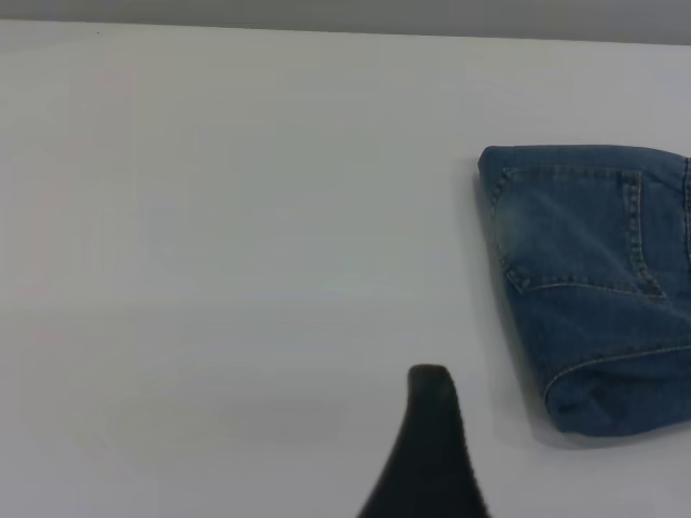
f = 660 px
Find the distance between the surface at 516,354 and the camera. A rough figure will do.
50cm

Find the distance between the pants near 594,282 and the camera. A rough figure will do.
51cm

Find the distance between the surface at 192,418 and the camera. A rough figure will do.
45cm

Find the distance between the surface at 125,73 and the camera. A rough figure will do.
65cm

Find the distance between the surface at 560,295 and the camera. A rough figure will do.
50cm

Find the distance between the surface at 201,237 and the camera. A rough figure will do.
54cm

